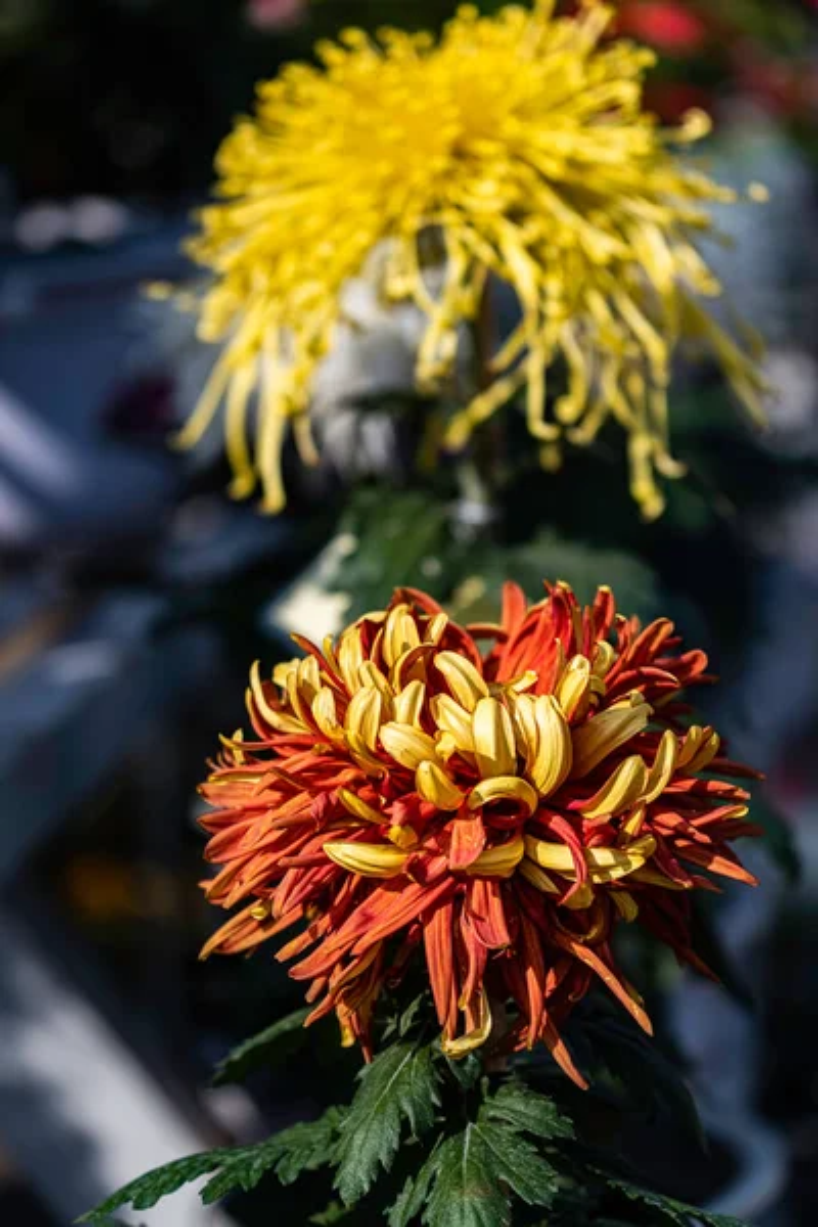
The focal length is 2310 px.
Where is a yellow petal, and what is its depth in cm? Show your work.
Location: (594, 857)
Endpoints: (526, 855), (647, 857)
Span in the image = √((647 - 526)² + (857 - 855)²) = 121 px
Actual span ≈ 2.9 cm
Distance = focal length × actual span / span in the image = 2310 × 2.9 / 121 = 55.4 cm
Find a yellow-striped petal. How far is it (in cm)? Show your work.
Location: (551, 747)
Endpoints: (549, 794), (551, 696)
Span in the image = √((551 - 549)² + (794 - 696)²) = 98 px
Actual span ≈ 2.4 cm
Distance = focal length × actual span / span in the image = 2310 × 2.4 / 98 = 56.6 cm
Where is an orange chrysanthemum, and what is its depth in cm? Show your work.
Location: (473, 812)
Endpoints: (211, 857), (751, 771)
Span in the image = √((751 - 211)² + (857 - 771)²) = 547 px
Actual span ≈ 13.3 cm
Distance = focal length × actual span / span in the image = 2310 × 13.3 / 547 = 56.2 cm
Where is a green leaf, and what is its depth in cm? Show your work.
Location: (230, 1168)
Endpoints: (80, 1219), (336, 1133)
Span in the image = √((336 - 80)² + (1219 - 1133)²) = 270 px
Actual span ≈ 6.7 cm
Distance = focal length × actual span / span in the image = 2310 × 6.7 / 270 = 57.3 cm
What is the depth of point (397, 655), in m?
0.583
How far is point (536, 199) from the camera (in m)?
0.845
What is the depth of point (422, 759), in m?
0.554
